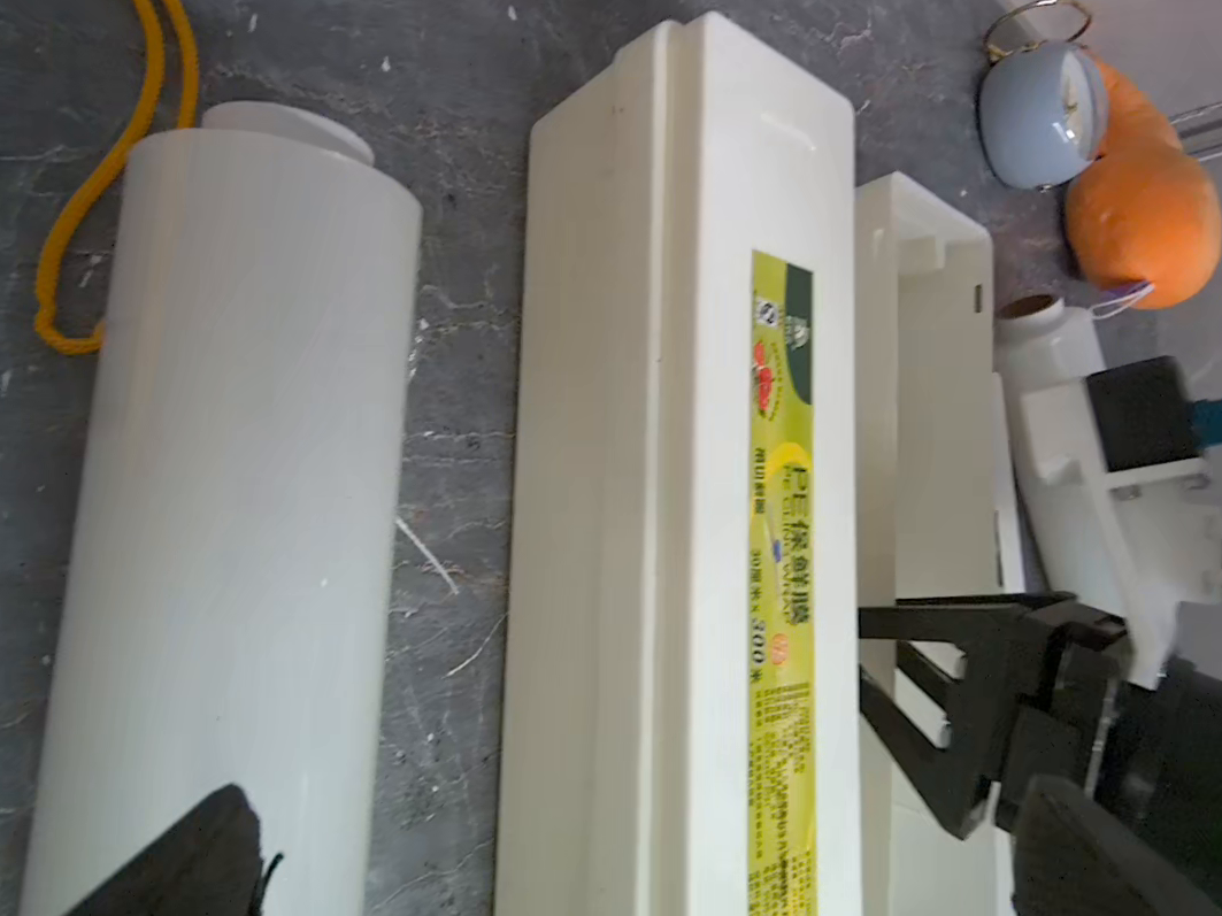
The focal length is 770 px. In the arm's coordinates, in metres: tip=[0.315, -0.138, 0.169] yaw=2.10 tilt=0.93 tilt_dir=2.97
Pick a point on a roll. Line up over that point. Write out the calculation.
Roll: at (223, 629)
Spot straight below the gripper: (348, 720)
Gap right in the image ~ -0.027 m
Gap up in the image ~ 0.019 m
Image right, in the arm's axes = (cos(yaw), sin(yaw)) = (cos(2.10), sin(2.10)) = (-0.505, 0.863)
Image up, in the arm's axes = (-sin(yaw), cos(yaw)) = (-0.863, -0.505)
Move = gap right * image right + gap up * image up = -0.027 * (-0.505, 0.863) + 0.019 * (-0.863, -0.505) = (-0.003, -0.033) m
New position = tip + move = (0.315, -0.138) + (-0.003, -0.033) = (0.312, -0.171) m
Length of the move = sqrt((-0.003)**2 + (-0.033)**2) = 0.033 m
Lined up to begin with (within 0.02 m)? 0.033 >= 0.02, so no
